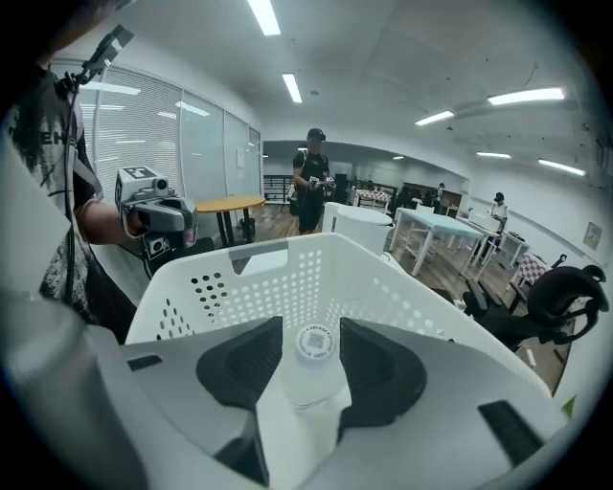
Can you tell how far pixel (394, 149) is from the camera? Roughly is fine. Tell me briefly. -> It's 12 feet away.
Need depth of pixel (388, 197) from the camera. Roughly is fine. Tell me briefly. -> 12 feet or so.
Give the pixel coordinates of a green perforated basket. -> I can't answer that: there isn't a green perforated basket in the photo.
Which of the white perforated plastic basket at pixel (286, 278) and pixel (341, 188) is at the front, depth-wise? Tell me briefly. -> Pretty sure it's the white perforated plastic basket at pixel (286, 278).
